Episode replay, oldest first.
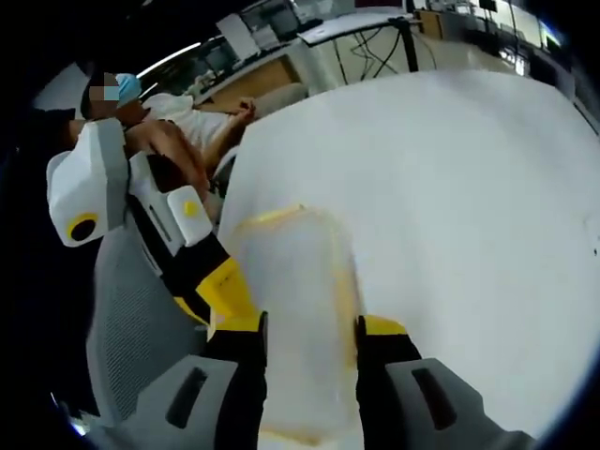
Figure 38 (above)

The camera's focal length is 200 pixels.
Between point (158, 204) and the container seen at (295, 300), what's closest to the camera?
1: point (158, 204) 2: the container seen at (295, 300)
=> 1
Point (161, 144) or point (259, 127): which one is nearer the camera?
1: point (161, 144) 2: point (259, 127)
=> 1
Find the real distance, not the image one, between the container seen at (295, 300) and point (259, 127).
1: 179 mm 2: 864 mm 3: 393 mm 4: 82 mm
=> 3
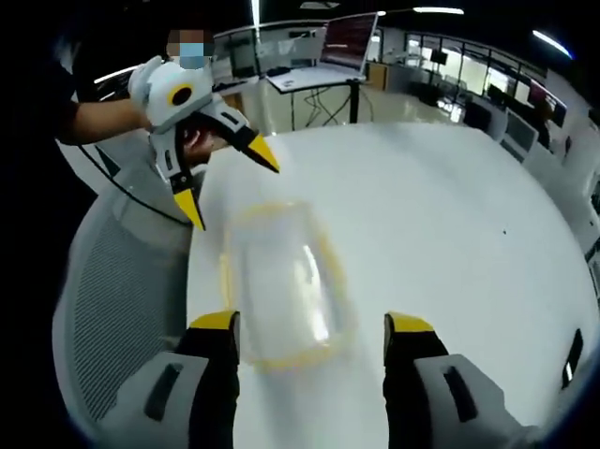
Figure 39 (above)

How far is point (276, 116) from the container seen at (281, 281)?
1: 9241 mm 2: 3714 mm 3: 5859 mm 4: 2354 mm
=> 4
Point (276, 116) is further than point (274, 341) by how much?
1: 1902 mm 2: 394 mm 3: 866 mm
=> 1
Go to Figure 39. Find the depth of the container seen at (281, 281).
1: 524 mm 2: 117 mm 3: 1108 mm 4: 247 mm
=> 4
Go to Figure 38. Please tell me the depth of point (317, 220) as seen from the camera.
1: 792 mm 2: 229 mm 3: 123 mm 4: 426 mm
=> 2
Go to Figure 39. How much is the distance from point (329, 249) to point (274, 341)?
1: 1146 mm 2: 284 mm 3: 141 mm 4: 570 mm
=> 3
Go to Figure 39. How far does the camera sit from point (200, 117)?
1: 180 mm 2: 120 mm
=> 1
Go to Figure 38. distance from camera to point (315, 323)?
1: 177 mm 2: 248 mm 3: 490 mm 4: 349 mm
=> 1
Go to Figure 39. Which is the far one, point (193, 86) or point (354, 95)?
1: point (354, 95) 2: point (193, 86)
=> 1
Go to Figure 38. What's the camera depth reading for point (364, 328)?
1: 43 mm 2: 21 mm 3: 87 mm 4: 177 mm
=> 3
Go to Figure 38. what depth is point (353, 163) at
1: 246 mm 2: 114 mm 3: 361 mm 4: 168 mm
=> 1
